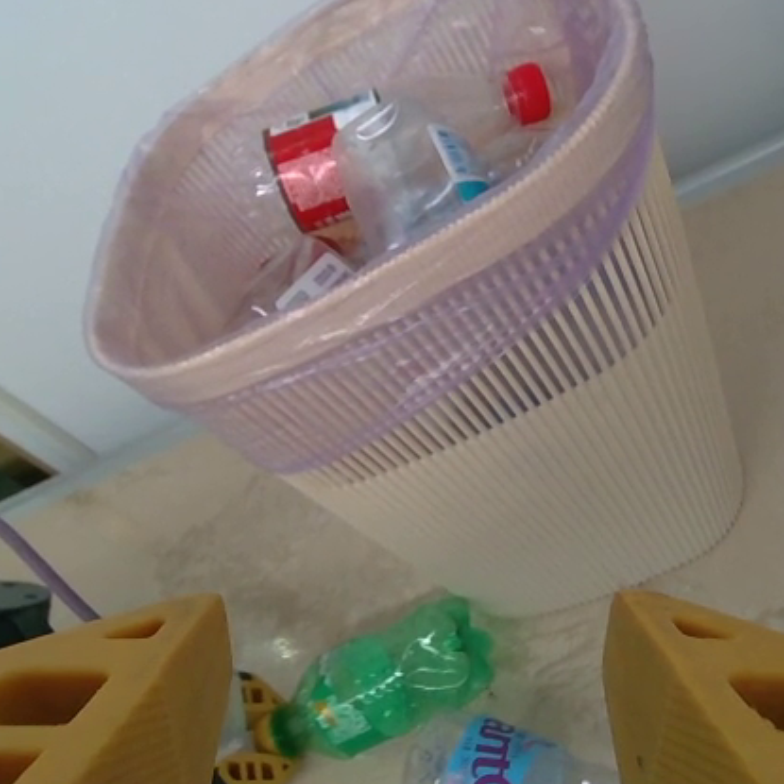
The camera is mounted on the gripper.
Would pushing the red cap at x=528, y=89 to the right, as seen from the camera, move it toward the green bottle at x=376, y=684?
a. no
b. yes
-> a
To get the red cap at x=528, y=89 sliding toward the green bottle at x=376, y=684, which side of it do I hit, left or right, camera view?
a. right
b. left
-> a
